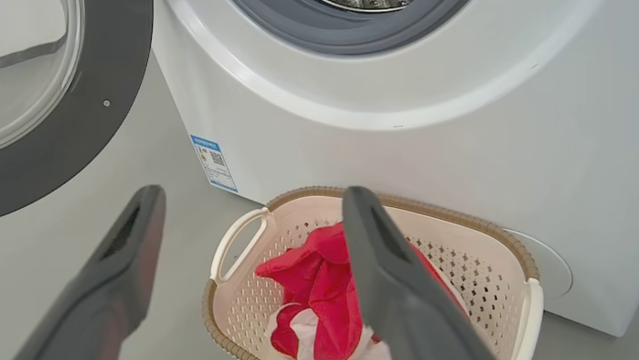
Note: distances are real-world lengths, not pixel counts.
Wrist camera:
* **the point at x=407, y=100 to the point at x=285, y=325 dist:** 10 in.
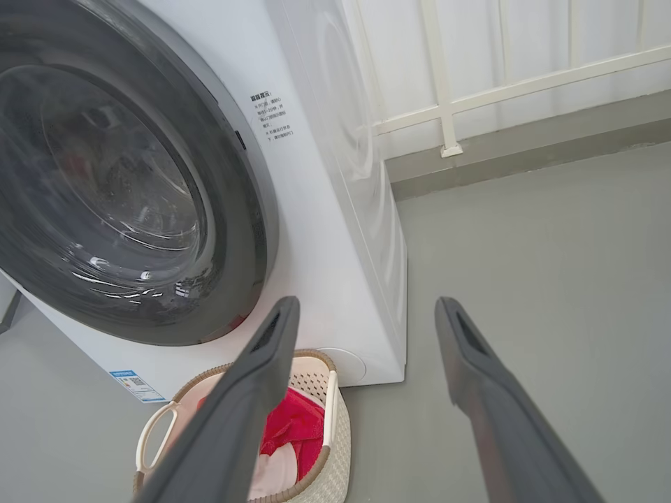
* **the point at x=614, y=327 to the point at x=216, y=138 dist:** 25 in.
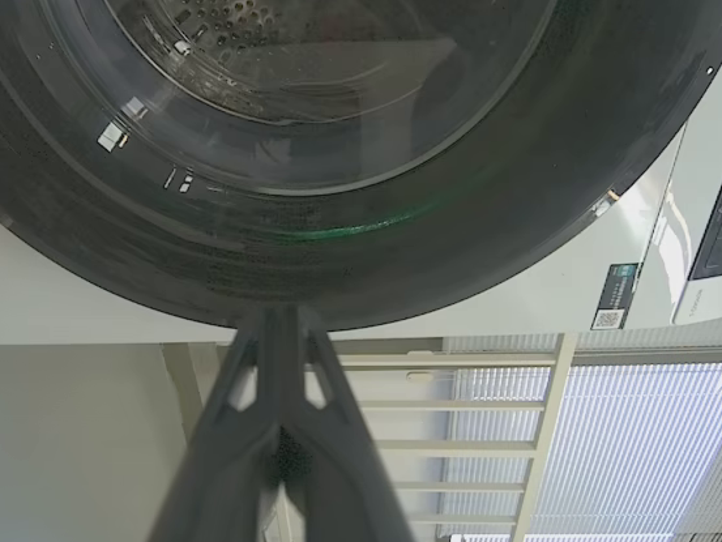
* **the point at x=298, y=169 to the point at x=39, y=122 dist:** 6 in.
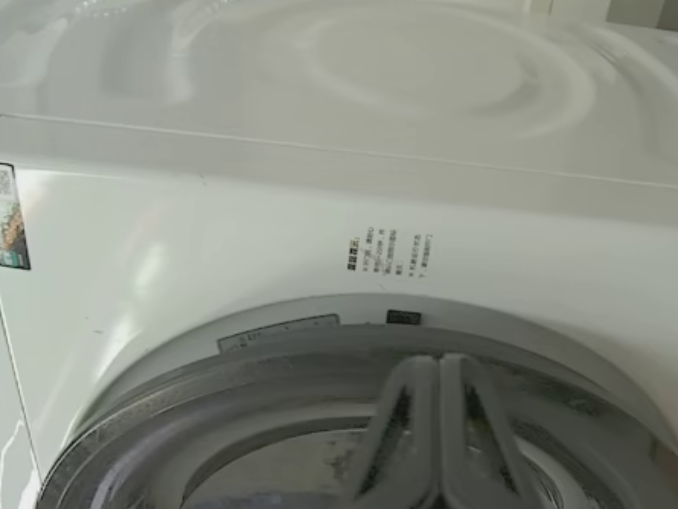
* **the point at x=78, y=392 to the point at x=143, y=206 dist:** 6 in.
